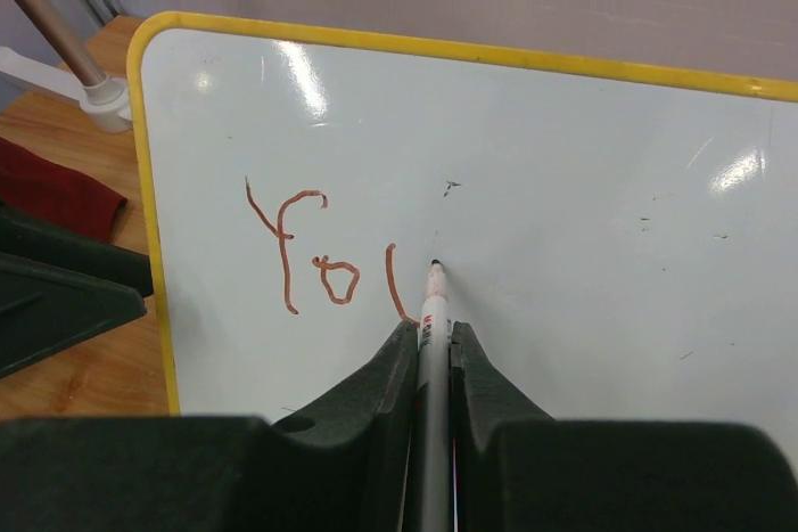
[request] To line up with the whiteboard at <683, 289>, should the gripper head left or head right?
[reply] right
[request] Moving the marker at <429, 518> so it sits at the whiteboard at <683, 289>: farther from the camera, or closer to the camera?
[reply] farther
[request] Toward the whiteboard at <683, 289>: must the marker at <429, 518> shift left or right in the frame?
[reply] right
